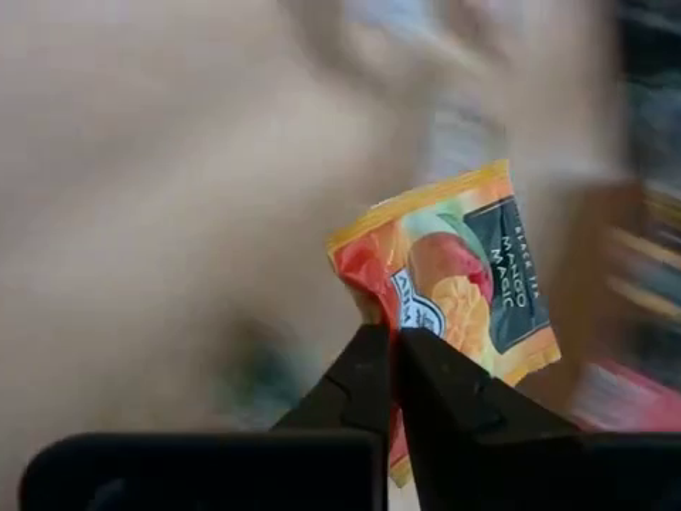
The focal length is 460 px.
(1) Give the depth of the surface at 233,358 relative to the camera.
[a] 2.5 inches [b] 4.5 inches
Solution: b
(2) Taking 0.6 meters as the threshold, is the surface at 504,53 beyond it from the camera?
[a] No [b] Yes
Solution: a
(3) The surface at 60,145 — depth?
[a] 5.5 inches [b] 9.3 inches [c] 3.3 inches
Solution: c
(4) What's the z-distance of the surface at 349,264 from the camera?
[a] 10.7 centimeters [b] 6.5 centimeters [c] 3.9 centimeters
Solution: a
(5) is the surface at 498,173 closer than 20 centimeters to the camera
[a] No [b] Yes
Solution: b
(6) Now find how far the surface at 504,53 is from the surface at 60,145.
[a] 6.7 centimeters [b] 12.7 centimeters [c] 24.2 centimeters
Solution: c
